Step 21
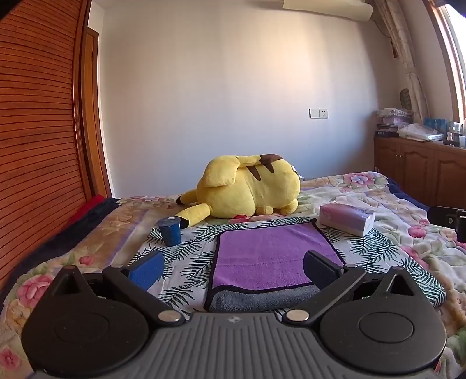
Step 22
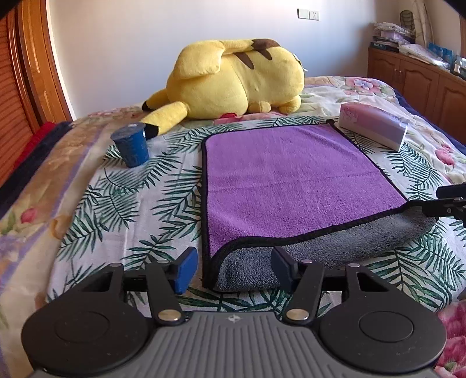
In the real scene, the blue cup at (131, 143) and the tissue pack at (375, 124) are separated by 480 millimeters, point to point.
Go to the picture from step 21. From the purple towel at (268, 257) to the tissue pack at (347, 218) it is 254 millimeters.
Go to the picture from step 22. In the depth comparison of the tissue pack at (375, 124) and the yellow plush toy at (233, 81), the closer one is the tissue pack.
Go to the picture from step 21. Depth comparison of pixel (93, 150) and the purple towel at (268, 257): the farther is pixel (93, 150).
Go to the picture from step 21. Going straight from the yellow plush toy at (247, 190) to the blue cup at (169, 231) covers 330 millimeters.
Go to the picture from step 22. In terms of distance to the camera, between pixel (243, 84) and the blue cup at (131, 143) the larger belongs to pixel (243, 84).
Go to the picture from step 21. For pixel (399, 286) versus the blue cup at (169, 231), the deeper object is the blue cup at (169, 231).
